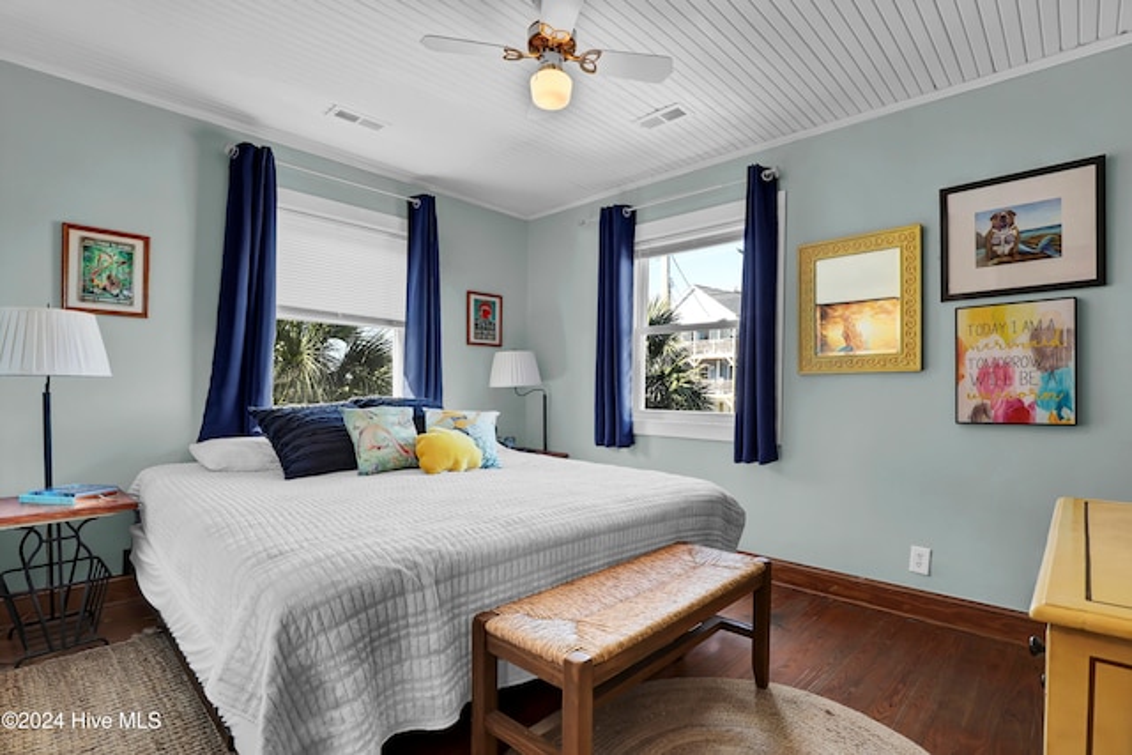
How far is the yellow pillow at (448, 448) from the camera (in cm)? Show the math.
Opposite edges: (415, 451), (481, 451)
Actual size ≈ 32.3 cm
Size in pixels = 481 − 415 = 66 px
Focal length ≈ 570 px
Distance = focal length × actual size / size in pixels = 570 × 32.3 / 66 = 279.0 cm
